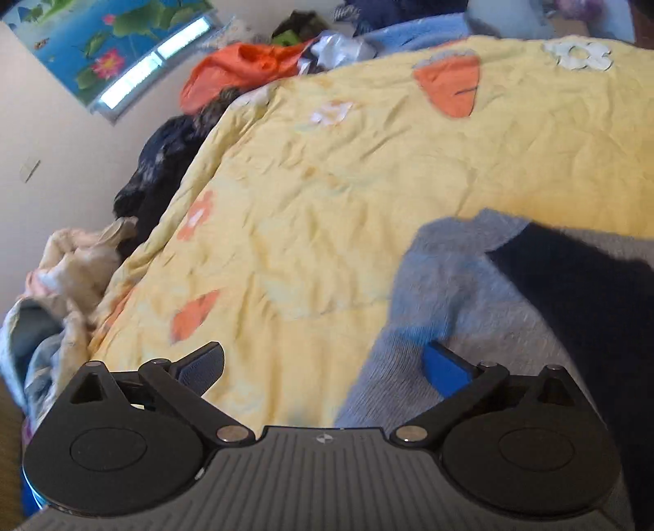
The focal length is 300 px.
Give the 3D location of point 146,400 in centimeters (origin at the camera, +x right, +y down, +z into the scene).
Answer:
(-5.2, 3.7, 7.3)

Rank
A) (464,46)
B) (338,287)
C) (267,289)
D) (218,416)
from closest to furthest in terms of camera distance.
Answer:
1. (218,416)
2. (338,287)
3. (267,289)
4. (464,46)

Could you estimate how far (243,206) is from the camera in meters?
0.362

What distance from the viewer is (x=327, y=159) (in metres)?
0.308

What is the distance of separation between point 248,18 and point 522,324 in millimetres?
2766

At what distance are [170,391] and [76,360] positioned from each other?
0.619m

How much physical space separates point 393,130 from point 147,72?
2.110 m

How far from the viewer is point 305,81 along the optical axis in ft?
1.623

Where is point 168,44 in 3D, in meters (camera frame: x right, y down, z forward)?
(-1.084, -1.612, 1.474)

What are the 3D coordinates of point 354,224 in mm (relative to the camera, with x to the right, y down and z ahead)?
(25, -40, 241)

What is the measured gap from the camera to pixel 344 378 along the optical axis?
175mm

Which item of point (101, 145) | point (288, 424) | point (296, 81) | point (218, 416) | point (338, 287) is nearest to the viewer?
point (218, 416)

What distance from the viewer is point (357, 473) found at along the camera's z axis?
0.047 meters

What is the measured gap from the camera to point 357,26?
1100 millimetres

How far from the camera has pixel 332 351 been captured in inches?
7.52

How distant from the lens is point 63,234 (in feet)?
1.979

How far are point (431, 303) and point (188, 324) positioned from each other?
252 mm

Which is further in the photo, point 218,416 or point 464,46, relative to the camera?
point 464,46

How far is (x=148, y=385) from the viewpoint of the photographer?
7.0cm

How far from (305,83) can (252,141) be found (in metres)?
0.161

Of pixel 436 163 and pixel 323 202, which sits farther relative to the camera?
pixel 323 202

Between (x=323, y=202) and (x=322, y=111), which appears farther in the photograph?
(x=322, y=111)

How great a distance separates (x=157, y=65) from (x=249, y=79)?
5.170ft
